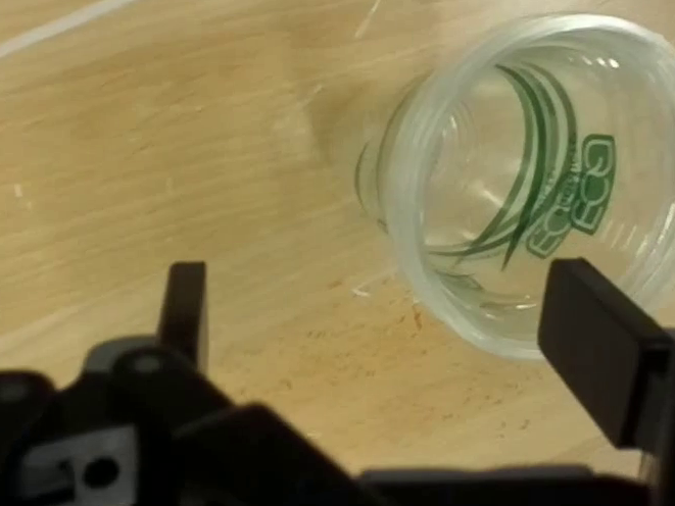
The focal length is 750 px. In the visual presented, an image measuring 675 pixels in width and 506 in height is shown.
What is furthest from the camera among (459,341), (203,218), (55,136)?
(459,341)

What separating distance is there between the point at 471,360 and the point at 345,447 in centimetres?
7.3

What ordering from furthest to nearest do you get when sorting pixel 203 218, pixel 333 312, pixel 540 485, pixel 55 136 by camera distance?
pixel 333 312
pixel 203 218
pixel 55 136
pixel 540 485

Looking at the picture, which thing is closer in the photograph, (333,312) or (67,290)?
(67,290)

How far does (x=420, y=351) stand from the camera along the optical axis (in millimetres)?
352

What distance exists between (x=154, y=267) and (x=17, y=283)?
53 mm

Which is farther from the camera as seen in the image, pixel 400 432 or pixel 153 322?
pixel 400 432

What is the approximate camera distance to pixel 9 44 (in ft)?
0.85

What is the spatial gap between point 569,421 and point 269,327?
172 mm

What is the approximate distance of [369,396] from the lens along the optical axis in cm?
34.9

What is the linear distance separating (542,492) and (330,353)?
244 mm

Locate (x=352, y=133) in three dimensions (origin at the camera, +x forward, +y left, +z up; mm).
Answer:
(313, -6, 50)

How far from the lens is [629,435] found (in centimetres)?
14.3

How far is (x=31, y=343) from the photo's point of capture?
0.29 m

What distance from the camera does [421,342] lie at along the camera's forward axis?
351mm

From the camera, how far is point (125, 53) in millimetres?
274

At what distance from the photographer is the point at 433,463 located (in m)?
0.37

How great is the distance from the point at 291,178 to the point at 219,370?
0.09m

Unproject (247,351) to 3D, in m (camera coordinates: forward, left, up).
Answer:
(0.323, 0.040, -0.043)

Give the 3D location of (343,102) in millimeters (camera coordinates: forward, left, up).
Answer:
(308, -2, 62)

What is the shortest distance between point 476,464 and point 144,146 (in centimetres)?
22.8

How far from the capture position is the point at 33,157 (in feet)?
0.89

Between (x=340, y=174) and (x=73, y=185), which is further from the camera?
(x=340, y=174)
